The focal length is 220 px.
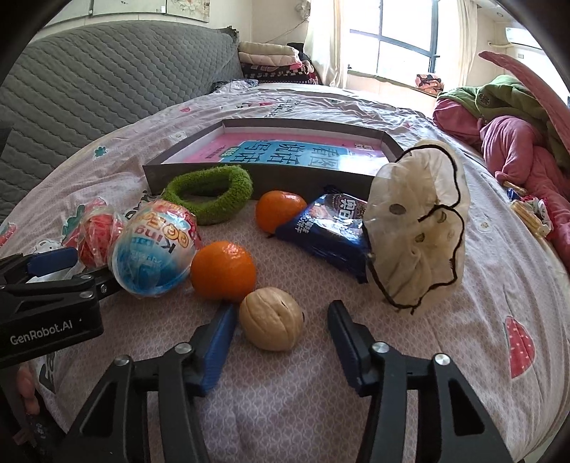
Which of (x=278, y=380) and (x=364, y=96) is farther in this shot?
(x=364, y=96)

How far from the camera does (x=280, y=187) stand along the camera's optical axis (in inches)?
7.45

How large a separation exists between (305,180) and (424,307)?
0.14 meters

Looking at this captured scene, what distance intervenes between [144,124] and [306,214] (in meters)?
0.63

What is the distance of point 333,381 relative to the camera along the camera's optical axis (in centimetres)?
9.2

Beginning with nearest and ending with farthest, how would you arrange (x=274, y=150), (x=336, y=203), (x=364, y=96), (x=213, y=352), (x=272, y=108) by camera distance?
(x=213, y=352), (x=336, y=203), (x=274, y=150), (x=272, y=108), (x=364, y=96)

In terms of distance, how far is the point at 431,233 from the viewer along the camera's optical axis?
0.385ft

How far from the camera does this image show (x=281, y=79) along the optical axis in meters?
1.47

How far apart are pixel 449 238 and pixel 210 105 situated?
2.415 ft

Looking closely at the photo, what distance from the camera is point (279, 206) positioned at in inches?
5.94

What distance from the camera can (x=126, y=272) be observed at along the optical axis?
97 millimetres

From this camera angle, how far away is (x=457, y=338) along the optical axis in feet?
0.32

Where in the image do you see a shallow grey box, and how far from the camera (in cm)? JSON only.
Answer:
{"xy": [271, 178], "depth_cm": 18.5}

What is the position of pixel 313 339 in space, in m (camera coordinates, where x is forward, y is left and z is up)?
(0.110, -0.016, -0.049)

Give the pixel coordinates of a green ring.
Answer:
[210, 194]

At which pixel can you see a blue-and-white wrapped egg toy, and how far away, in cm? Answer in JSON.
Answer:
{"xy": [153, 249], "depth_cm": 10.3}

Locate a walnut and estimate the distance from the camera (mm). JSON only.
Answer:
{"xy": [273, 319], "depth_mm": 99}

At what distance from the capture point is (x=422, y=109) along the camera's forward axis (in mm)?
1990

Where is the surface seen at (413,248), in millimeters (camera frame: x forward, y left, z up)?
(111, -75, 1)

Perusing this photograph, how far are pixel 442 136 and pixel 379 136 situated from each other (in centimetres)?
38.4

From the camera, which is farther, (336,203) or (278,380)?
(336,203)

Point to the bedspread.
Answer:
(469,332)
